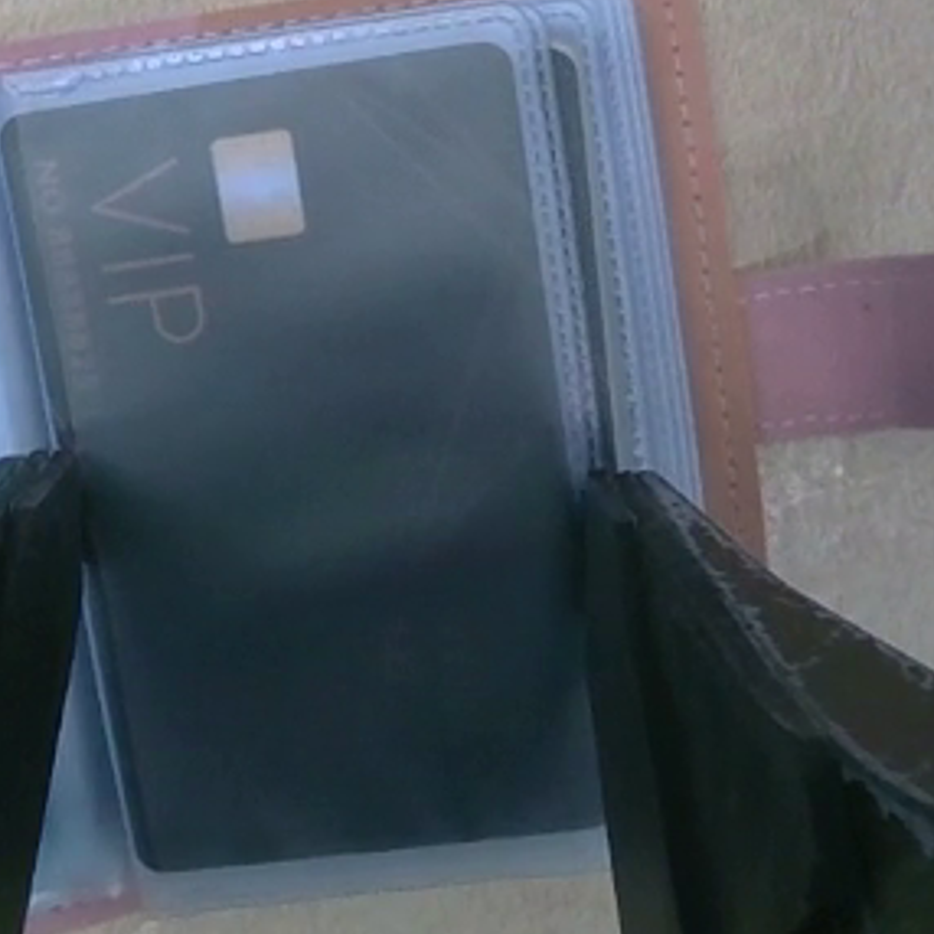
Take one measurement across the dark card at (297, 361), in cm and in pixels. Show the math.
Physical span ≈ 8.5 cm
Edge pixels: (255, 79), (370, 851)
Span in pixels = √((370 - 255)² + (851 - 79)²) = 781 px
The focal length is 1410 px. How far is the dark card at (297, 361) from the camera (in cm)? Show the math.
Depth = focal length · physical span / span in pixels = 1410 · 8.5 / 781 = 15.3 cm
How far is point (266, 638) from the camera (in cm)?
15.1
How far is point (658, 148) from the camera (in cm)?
17.1
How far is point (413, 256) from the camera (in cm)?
14.8
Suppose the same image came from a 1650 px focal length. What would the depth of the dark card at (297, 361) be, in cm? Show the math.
Depth = focal length · physical span / span in pixels = 1650 · 8.5 / 781 = 18.0 cm
